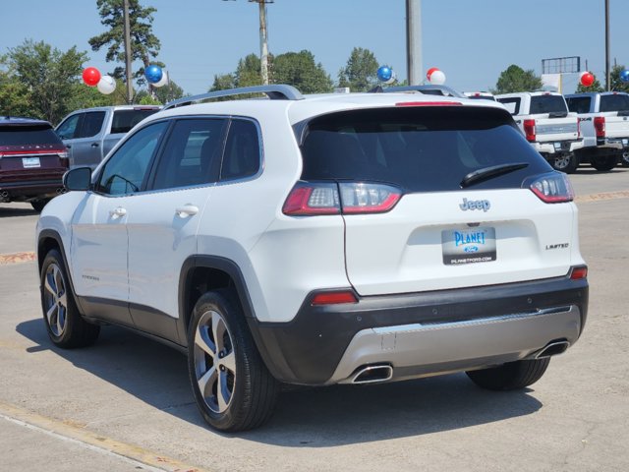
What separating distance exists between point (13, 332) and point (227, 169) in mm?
3660

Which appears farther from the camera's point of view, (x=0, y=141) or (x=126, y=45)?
(x=126, y=45)

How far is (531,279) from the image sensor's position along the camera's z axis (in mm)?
5305

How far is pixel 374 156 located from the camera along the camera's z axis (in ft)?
16.8

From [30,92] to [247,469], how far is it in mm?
55062

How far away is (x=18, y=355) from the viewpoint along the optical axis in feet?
25.0

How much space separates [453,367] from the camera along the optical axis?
5141 mm

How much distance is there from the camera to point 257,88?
585cm

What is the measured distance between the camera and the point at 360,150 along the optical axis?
5.11 metres

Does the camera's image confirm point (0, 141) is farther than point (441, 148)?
Yes

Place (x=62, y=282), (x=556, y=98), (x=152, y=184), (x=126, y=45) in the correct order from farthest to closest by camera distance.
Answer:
(x=126, y=45)
(x=556, y=98)
(x=62, y=282)
(x=152, y=184)

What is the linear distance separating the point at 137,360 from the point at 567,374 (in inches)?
116

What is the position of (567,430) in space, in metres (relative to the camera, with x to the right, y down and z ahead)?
(1.29, 0.99, 5.38)

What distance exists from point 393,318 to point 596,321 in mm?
3754

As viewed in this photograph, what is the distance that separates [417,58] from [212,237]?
1273 centimetres

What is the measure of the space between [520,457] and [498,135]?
1682 millimetres

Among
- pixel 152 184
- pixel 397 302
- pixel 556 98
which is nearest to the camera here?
pixel 397 302

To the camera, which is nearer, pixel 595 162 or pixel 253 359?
pixel 253 359

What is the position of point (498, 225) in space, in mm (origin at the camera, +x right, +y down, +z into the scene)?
(922, -52, 5262)

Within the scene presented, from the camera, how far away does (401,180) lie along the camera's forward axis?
508 cm

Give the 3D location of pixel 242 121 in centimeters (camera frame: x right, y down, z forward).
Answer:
(-39, -61, 565)

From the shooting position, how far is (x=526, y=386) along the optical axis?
20.5 feet

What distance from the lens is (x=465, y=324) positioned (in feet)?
16.5
